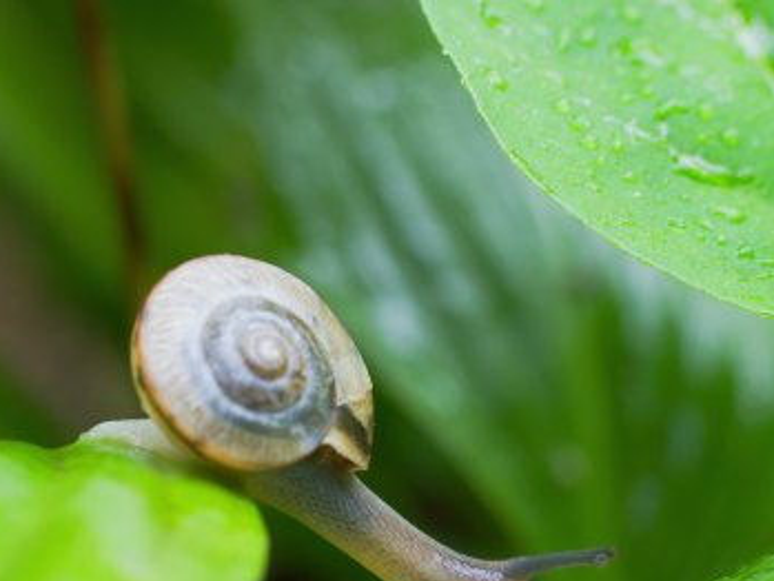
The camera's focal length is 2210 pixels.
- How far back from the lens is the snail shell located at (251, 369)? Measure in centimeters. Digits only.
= 12.9
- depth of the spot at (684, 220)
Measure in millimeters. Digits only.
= 120
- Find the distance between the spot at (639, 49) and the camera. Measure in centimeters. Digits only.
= 12.2
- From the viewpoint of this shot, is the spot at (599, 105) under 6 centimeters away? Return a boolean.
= False
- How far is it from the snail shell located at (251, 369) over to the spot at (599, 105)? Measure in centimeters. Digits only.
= 2.5
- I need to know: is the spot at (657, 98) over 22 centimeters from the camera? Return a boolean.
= False
